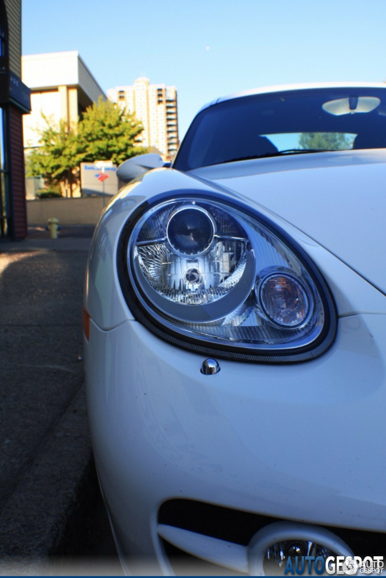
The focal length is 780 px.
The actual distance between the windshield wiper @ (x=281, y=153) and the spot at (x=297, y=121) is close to 0.24 metres.
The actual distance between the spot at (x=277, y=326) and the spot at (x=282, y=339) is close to 0.05 metres.
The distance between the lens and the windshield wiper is 3.53 metres.
